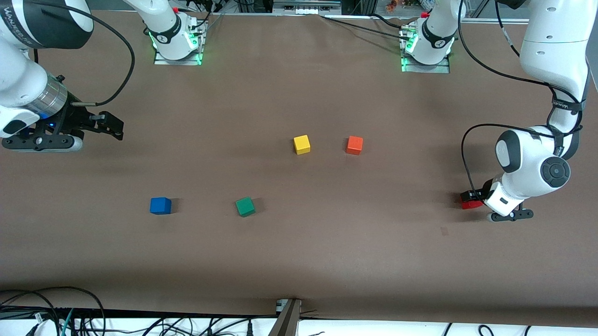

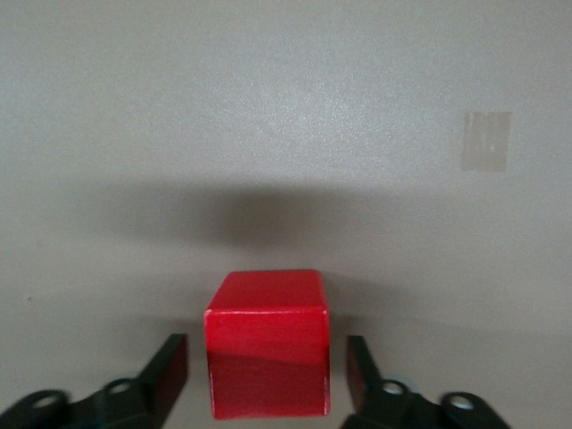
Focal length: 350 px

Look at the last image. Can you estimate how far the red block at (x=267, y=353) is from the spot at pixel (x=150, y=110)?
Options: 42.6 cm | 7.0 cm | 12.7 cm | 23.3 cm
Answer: 12.7 cm
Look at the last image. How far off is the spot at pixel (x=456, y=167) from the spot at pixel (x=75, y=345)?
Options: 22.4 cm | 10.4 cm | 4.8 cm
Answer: 22.4 cm
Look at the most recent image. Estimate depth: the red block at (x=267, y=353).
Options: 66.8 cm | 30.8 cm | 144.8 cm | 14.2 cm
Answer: 14.2 cm
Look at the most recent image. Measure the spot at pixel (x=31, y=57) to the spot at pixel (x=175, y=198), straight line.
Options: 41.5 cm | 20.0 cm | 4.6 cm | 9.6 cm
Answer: 9.6 cm
